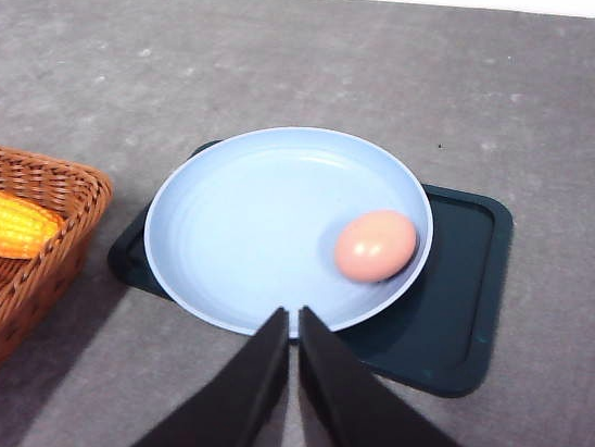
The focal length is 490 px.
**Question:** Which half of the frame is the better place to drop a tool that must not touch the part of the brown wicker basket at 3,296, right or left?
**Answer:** right

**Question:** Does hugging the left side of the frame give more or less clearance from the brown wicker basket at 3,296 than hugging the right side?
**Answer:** less

